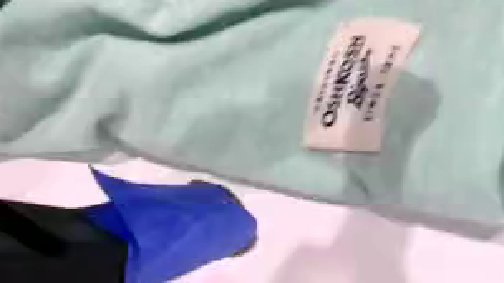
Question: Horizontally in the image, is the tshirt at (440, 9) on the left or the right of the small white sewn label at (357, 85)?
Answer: Right

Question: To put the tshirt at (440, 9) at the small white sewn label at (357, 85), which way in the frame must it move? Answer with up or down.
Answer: Down

